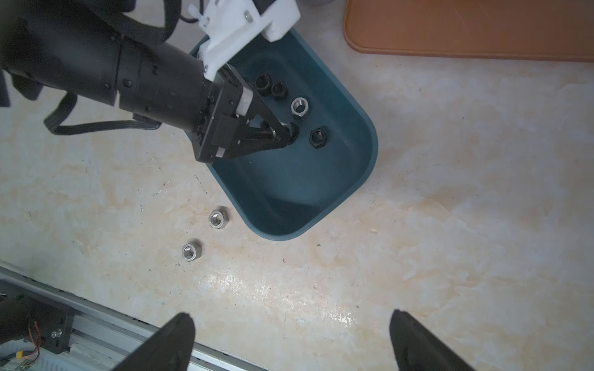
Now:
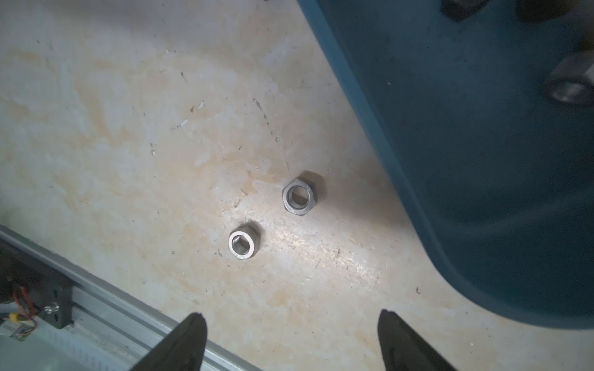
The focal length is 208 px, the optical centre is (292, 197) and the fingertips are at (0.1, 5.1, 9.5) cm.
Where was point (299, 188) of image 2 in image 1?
[216, 215]
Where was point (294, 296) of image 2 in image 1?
[222, 282]
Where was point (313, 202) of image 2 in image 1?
[225, 221]
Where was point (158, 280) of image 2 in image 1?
[139, 293]
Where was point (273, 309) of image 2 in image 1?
[211, 294]
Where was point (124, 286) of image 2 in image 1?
[114, 304]
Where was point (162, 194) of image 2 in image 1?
[145, 233]
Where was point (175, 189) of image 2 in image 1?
[153, 228]
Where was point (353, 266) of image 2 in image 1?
[251, 254]
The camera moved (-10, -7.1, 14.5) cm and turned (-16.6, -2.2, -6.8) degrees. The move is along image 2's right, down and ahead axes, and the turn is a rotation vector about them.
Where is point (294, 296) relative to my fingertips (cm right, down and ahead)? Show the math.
Match in image 1: (222, 282)
Lens distortion: small
Corrected for the turn = (222, 282) rotated by (16.6, 2.2, 6.8) degrees = (230, 209)
Shift in y = 209 - 296 = -87 px
Pixels from centre = 209 - 197 = 12 px
Depth = (focal length × move down - pixels from centre × move ahead) / shift = (208 × (-7.1) - 12 × 14.5) / (-87) = (-1476.8 - 174) / (-87) = -1650.8 / (-87) = 19.0 cm
Right of the camera ≈ 0.1 cm
Down from the camera ≈ 8.4 cm
Offset = (right, down, depth) - fingertips = (0.1, 8.4, 19.0) - (0.1, 5.1, 9.5) = (0.0, 3.3, 9.5) cm
Would the fingertips close on that exact spot? no
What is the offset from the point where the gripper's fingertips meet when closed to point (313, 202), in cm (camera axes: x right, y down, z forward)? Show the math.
Match in image 1: (225, 221)
Lens distortion: small
Corrected for the turn = (225, 221) rotated by (16.6, 2.2, 6.8) degrees = (234, 153)
Shift in x = 234 - 313 = -79 px
Pixels from centre = 234 - 292 = -58 px
Depth = (focal length × move right - pixels from centre × move ahead) / shift = (208 × (-10) - (-58) × 14.5) / (-79) = (-2080 - (-841)) / (-79) = -1239 / (-79) = 15.7 cm
Right of the camera = (x - centre x) × depth / focal length = (313 - 292) × 15.7 / 208 = 1.6 cm
Down from the camera = (y - centre y) × depth / focal length = (202 - 197) × 15.7 / 208 = 0.4 cm
Offset = (right, down, depth) - fingertips = (1.6, 0.4, 15.7) - (0.1, 5.1, 9.5) = (1.5, -4.7, 6.2) cm
Would the fingertips close on that exact spot? no
